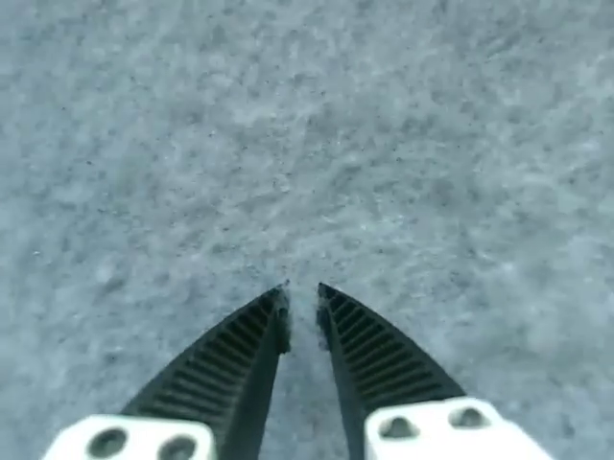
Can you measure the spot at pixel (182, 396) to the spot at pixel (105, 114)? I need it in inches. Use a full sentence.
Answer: The 3D distance between the spot at pixel (182, 396) and the spot at pixel (105, 114) comes to 4.2 inches.
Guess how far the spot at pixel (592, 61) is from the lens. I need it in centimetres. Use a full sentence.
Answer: The distance from the camera to the spot at pixel (592, 61) is 12.1 centimetres.
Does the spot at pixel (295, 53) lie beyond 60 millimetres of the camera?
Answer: yes
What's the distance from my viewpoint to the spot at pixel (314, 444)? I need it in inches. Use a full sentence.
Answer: The estimated depth of the spot at pixel (314, 444) from the camera is 5.2 inches.
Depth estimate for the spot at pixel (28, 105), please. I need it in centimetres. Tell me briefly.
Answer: The spot at pixel (28, 105) sits 15.7 centimetres from the camera.
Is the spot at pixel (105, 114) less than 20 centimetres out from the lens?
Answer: yes
